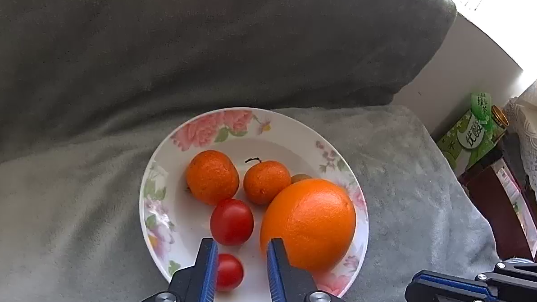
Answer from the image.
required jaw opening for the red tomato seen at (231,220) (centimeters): 3.0
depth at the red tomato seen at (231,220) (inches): 7.3
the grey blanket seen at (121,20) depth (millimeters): 170
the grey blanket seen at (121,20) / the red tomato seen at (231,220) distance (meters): 0.169
